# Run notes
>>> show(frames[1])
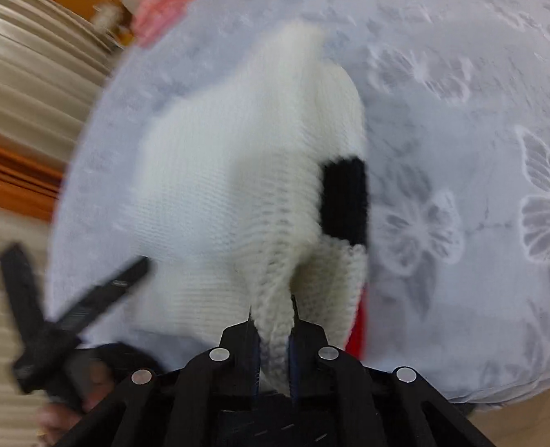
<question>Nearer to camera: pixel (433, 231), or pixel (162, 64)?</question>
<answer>Pixel (433, 231)</answer>
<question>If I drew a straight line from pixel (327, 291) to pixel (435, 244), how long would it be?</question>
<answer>Approx. 9.4 cm</answer>
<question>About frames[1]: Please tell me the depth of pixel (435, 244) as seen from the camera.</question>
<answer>Approx. 14.9 cm</answer>
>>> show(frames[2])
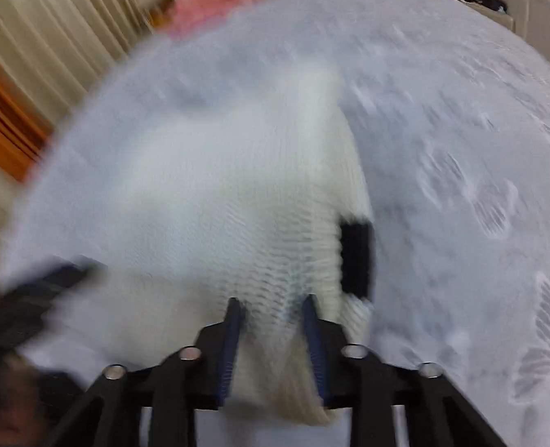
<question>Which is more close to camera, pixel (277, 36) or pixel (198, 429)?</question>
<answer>Pixel (198, 429)</answer>
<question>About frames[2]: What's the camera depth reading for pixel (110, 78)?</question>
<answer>Approx. 71.4 cm</answer>
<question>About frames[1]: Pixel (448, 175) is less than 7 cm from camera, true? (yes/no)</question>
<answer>No</answer>
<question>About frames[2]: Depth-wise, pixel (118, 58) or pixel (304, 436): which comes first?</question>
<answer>Pixel (304, 436)</answer>
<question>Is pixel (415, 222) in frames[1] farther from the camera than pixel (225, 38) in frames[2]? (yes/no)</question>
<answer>No</answer>
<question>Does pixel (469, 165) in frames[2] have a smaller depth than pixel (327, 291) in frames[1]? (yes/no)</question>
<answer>No</answer>
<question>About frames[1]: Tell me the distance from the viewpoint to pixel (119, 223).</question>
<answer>Approx. 35.5 cm</answer>
